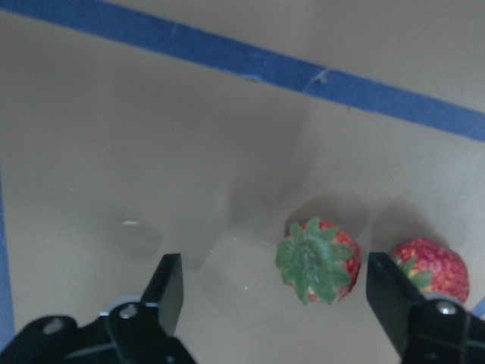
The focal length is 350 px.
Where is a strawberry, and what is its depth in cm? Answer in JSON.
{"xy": [319, 255], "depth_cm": 12.5}
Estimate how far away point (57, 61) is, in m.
0.103
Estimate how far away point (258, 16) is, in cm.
10.0
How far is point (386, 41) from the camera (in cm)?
10.6
